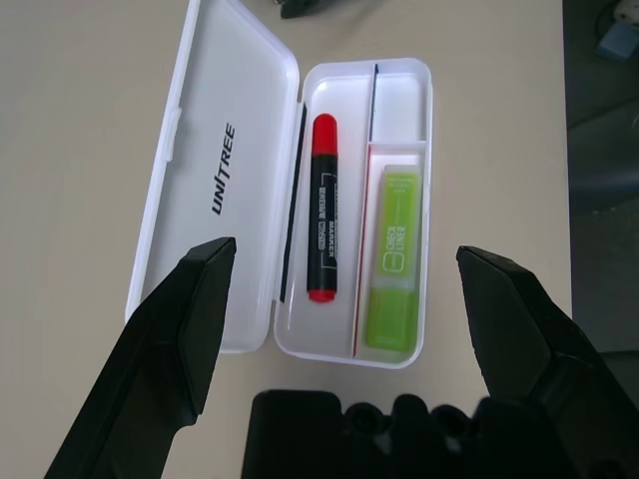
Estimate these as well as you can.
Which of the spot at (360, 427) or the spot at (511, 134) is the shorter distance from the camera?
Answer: Out of the spot at (360, 427) and the spot at (511, 134), closest to the camera is the spot at (360, 427).
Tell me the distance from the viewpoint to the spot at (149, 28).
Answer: Along the camera's viewing axis, the spot at (149, 28) is 13.2 inches out.
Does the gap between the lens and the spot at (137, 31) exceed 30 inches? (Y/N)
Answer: N
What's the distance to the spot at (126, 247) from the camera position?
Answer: Measured from the camera, the spot at (126, 247) is 11.2 inches away.
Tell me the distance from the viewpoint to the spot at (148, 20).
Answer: Relative to the camera, the spot at (148, 20) sits at a depth of 13.3 inches.
